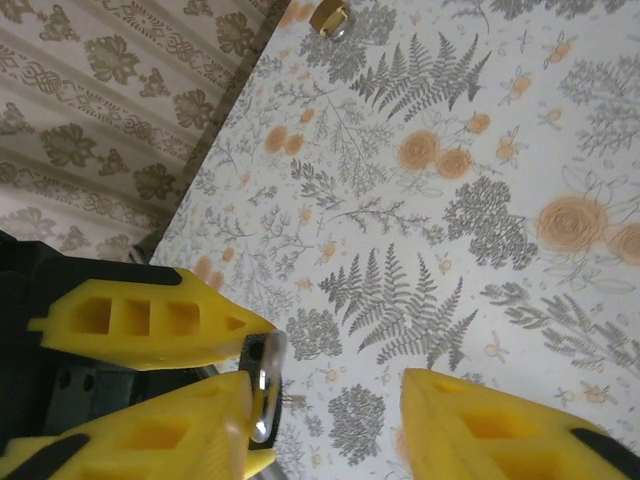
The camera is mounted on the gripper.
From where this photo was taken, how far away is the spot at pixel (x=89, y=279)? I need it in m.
0.113 meters
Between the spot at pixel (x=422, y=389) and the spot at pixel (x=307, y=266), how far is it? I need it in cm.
33.9 centimeters
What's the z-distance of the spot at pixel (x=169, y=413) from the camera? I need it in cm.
7.1 centimeters
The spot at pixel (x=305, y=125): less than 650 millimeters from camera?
Yes
